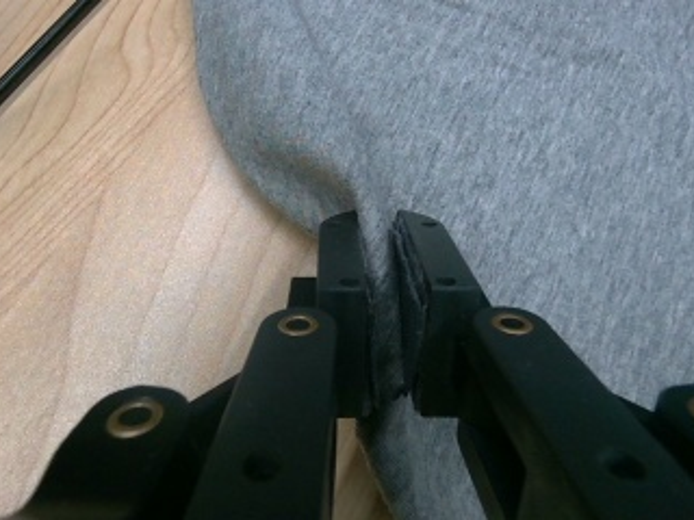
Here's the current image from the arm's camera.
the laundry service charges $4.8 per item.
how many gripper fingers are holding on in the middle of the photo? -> there are two fingers.
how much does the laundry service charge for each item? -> $4.8 per item
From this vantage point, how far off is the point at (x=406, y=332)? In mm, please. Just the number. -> 88
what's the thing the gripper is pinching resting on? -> it's lying on a light wooden surface.
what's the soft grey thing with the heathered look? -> a piece of cloth
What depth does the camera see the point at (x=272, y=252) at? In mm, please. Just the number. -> 114
